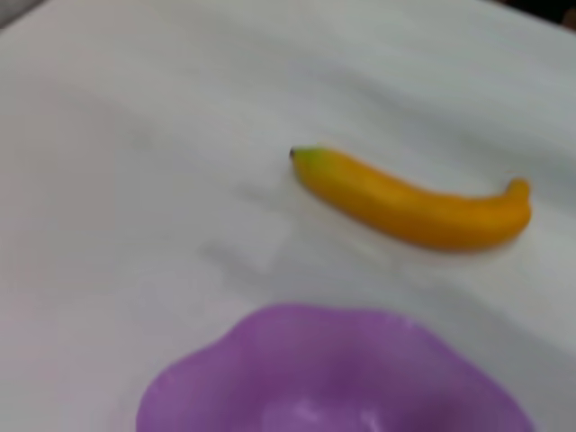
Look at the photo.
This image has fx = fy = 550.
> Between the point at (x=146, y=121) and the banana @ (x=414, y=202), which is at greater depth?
the point at (x=146, y=121)
